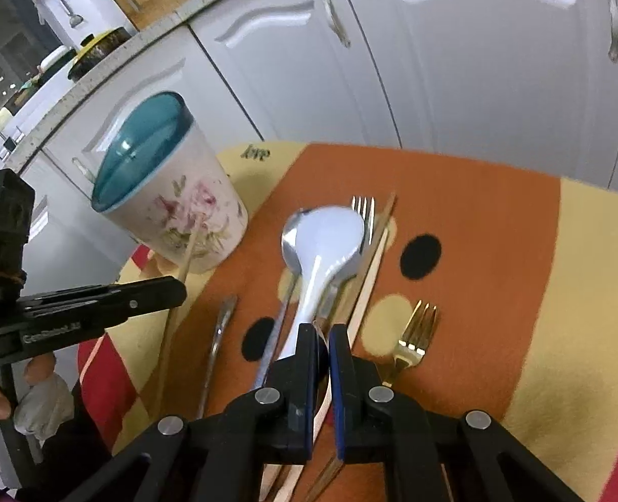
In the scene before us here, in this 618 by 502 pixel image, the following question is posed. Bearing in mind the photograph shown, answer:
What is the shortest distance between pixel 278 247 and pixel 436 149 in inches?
18.34

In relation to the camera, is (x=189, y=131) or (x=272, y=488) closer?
(x=272, y=488)

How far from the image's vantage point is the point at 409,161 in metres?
0.26

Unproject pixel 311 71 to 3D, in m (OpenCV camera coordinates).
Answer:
(0.003, -0.377, 0.578)

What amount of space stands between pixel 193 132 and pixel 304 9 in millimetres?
416

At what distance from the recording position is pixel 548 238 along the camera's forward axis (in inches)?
6.43

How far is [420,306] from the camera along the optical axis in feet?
0.59

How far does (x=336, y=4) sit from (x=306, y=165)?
1.117ft

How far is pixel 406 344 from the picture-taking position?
17.0cm

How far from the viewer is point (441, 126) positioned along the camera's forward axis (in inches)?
20.29

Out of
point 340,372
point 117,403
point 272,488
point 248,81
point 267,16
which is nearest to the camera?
point 340,372

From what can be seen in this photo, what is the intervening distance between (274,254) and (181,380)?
0.435ft

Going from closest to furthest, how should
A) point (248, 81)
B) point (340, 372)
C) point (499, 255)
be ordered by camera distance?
point (340, 372), point (499, 255), point (248, 81)

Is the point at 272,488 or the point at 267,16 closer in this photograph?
the point at 272,488

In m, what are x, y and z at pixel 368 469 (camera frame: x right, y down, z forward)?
(0.032, 0.118, 0.137)

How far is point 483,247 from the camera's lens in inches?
7.25

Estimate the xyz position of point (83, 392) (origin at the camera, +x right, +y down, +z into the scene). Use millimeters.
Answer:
(-266, 165, 267)

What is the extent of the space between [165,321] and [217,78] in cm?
70.9

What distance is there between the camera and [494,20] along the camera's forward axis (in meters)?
0.28

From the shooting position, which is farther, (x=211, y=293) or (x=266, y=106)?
(x=266, y=106)

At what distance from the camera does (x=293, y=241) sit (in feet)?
0.78

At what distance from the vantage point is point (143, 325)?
284 mm

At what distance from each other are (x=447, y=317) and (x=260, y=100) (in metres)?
0.76
